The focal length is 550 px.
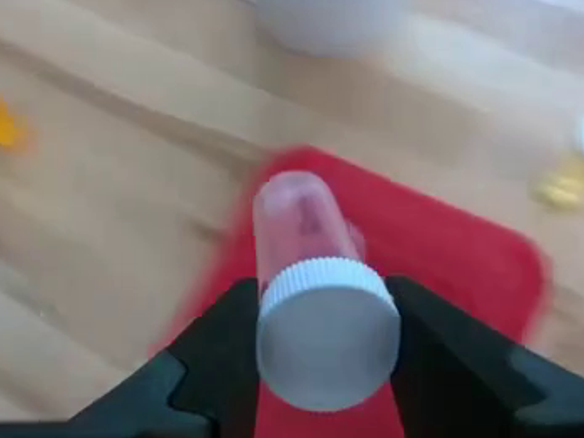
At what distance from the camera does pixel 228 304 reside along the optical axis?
92mm

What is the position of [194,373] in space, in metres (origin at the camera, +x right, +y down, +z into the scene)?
(-0.012, 0.019, 0.068)

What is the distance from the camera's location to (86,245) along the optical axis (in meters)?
0.30

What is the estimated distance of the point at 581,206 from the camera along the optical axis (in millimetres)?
284

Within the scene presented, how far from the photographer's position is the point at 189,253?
29.7cm

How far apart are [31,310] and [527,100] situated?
0.974ft

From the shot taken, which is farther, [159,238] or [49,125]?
[49,125]

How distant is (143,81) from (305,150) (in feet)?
0.49

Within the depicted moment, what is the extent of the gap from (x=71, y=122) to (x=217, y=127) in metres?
0.09

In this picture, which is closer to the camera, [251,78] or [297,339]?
[297,339]

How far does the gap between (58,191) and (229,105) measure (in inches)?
4.43

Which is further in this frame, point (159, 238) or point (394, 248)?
point (159, 238)

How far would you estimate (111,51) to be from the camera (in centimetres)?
34.9

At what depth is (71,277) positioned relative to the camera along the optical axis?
30.0 centimetres

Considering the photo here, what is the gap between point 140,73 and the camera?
341 millimetres

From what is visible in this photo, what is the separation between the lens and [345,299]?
0.295 feet

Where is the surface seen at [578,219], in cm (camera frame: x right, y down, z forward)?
(14.6, 0.0, 28.2)
